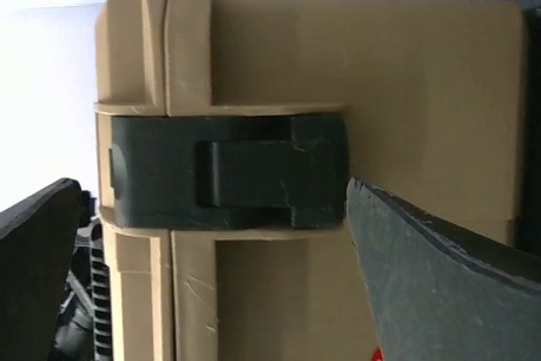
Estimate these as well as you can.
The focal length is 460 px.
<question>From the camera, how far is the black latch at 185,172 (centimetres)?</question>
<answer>around 19.8 centimetres</answer>
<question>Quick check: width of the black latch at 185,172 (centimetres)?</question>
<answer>around 4.7 centimetres</answer>
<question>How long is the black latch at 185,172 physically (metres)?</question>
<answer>around 0.104 metres</answer>
